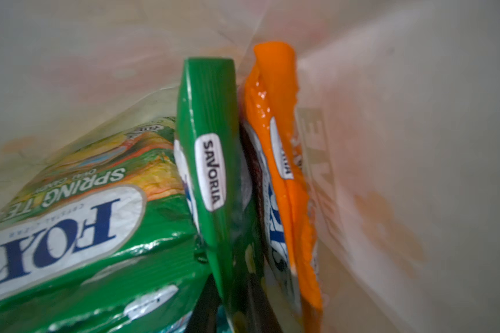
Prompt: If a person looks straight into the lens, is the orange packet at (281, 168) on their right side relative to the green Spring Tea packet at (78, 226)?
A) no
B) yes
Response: A)

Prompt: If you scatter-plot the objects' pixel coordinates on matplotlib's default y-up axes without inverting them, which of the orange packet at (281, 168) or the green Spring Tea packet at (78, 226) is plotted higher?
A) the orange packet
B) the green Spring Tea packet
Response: B)

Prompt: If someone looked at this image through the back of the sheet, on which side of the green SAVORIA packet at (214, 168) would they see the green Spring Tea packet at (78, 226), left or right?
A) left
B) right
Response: B)

